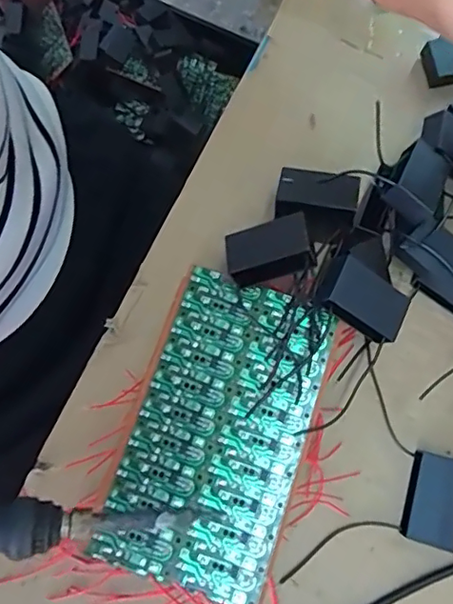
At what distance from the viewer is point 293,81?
1.295ft

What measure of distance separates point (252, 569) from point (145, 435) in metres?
0.087

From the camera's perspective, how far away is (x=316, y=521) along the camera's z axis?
0.322 meters

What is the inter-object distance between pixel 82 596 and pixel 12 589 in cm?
3.9

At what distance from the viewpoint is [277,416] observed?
30.3cm

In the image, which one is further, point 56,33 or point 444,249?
point 56,33

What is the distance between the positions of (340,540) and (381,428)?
6.8 centimetres

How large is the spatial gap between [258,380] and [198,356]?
0.036 meters

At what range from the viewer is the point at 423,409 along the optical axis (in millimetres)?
335

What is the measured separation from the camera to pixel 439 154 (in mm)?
329

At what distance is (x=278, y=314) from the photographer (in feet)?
1.035

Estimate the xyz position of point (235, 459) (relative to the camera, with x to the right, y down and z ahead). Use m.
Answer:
(0.006, 0.084, 0.299)

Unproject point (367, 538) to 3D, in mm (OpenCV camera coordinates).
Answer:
(83, 137, 320)

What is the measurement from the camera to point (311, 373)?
0.307 metres

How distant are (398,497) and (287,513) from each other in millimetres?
73

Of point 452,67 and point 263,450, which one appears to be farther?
point 452,67

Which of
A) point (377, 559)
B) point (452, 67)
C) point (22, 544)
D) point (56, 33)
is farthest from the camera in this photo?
point (56, 33)

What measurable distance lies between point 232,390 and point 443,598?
0.168m

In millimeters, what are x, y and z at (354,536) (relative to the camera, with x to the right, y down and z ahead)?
(75, 136, 321)

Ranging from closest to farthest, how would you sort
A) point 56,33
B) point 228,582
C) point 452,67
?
1. point 228,582
2. point 452,67
3. point 56,33

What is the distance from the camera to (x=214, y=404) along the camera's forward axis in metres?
0.306

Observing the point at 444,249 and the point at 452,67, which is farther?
the point at 452,67

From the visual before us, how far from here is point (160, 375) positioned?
0.311 meters
